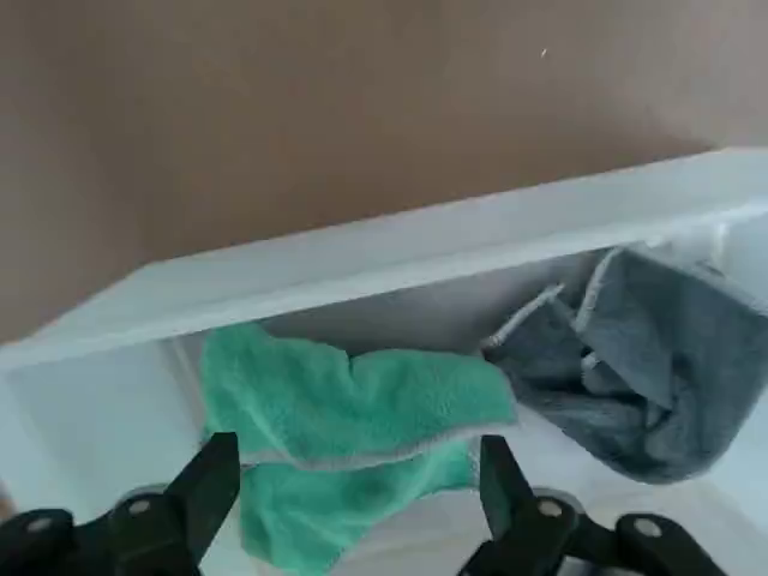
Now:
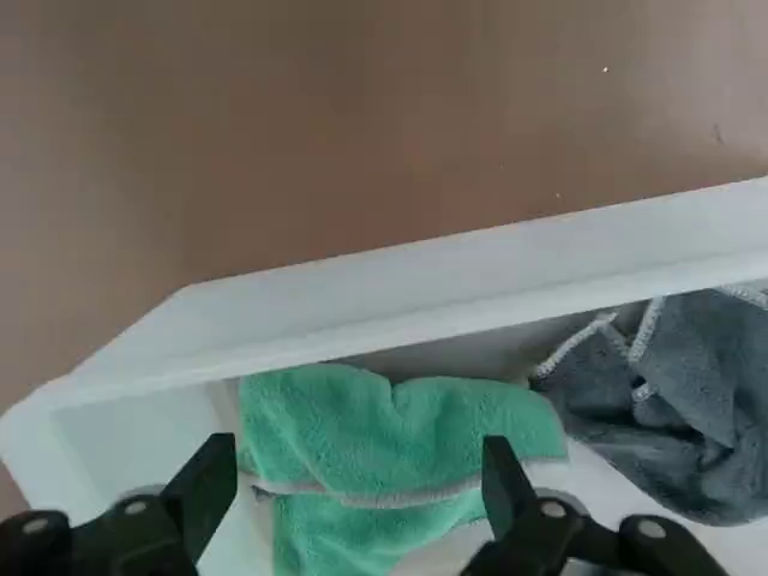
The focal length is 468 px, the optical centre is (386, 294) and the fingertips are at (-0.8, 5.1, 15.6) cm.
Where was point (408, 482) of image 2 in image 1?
[364, 446]
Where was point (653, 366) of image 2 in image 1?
[597, 334]
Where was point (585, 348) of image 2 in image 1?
[534, 320]
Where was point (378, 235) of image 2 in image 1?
[335, 213]
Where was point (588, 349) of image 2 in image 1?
[538, 321]
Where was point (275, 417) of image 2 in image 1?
[235, 389]
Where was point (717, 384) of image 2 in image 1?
[656, 350]
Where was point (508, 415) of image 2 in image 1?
[460, 383]
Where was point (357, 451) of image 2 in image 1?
[315, 419]
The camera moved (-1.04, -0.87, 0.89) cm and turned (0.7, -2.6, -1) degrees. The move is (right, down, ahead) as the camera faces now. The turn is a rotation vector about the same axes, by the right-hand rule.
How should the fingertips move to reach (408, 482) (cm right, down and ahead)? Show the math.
Same point in image 1: (364, 446)
Lens distortion: small
Without the rotation = (364, 446) rotated by (-0.7, 2.6, 1) degrees = (383, 452)
Shift in y = 452 - 482 = -30 px
Pixels from centre = 452 - 294 = 158 px
Depth = (focal length · move down - pixels from centre · move ahead) / shift = (468 · (-0.87) - 158 · 0.89) / (-30) = (-407.16 - 140.62) / (-30) = -547.78 / (-30) = 18.3 cm
Right of the camera = (x - centre x) · depth / focal length = (408 - 386) · 18.3 / 468 = 0.9 cm
Down from the camera = (y - centre y) · depth / focal length = (482 - 294) · 18.3 / 468 = 7.4 cm
From the fingertips = (right, down, depth) - fingertips = (0.9, 7.4, 18.3) - (-0.8, 5.1, 15.6) = (1.7, 2.3, 2.7) cm
Between the fingers? no
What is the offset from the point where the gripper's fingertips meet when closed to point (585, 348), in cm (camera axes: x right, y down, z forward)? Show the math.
Same point in image 1: (534, 320)
Lens distortion: small
Without the rotation = (534, 320) rotated by (-0.7, 2.6, 1) degrees = (557, 329)
Shift in x = 557 - 585 = -28 px
Pixels from centre = 557 - 386 = 171 px
Depth = (focal length · move right - pixels from centre · move ahead) / shift = (468 · (-1.04) - 171 · 0.89) / (-28) = (-486.72 - 152.19) / (-28) = -638.91 / (-28) = 22.8 cm
Right of the camera = (x - centre x) · depth / focal length = (585 - 386) · 22.8 / 468 = 9.7 cm
Down from the camera = (y - centre y) · depth / focal length = (348 - 294) · 22.8 / 468 = 2.6 cm
From the fingertips = (right, down, depth) - fingertips = (9.7, 2.6, 22.8) - (-0.8, 5.1, 15.6) = (10.5, -2.5, 7.2) cm
Between the fingers? no
